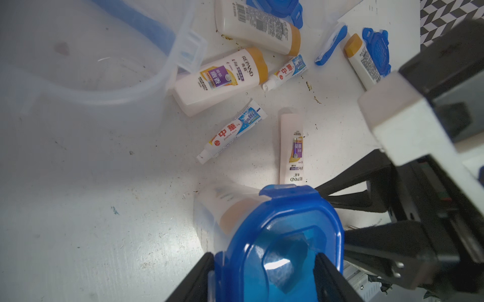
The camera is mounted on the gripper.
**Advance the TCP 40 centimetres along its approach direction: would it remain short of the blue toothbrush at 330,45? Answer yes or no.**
No

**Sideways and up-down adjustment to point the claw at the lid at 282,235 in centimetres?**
Right 1.3 centimetres and up 1.7 centimetres

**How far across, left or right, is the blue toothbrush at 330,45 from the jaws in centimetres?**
Right 12.9 centimetres

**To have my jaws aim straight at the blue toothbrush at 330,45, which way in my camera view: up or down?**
Up

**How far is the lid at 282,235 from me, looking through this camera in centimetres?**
Approx. 8.7 centimetres

